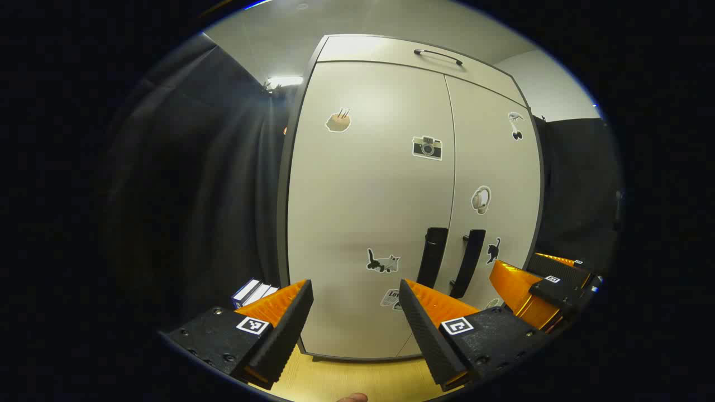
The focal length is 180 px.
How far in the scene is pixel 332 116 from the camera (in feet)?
0.77

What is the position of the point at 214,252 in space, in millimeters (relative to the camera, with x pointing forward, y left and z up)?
(525, 575, -227)

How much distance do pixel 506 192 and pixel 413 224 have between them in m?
0.20

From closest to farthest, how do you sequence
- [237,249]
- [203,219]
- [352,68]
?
[352,68] → [203,219] → [237,249]

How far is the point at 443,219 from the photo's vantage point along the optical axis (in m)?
0.24

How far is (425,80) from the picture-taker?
0.23 m

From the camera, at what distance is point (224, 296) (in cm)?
52.0

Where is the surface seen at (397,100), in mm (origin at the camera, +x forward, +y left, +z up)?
(234, -66, 185)

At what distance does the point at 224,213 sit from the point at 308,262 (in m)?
0.58

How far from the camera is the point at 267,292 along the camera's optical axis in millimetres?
456

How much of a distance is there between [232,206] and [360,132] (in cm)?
67.2

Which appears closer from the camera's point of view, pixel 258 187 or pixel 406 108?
pixel 406 108

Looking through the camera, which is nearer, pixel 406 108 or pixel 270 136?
pixel 406 108

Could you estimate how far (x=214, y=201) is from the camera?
0.54 metres

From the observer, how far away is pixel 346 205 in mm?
242

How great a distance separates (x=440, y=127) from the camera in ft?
0.77

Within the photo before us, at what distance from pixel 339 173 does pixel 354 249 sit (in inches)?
4.90

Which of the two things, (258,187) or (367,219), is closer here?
(367,219)

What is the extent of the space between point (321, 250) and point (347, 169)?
137 millimetres

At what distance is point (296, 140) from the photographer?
0.23 m

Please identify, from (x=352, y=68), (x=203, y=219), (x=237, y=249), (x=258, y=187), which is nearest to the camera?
(x=352, y=68)

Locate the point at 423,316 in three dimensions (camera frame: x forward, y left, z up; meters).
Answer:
(0.079, -0.039, -0.075)

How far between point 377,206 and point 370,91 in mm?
207
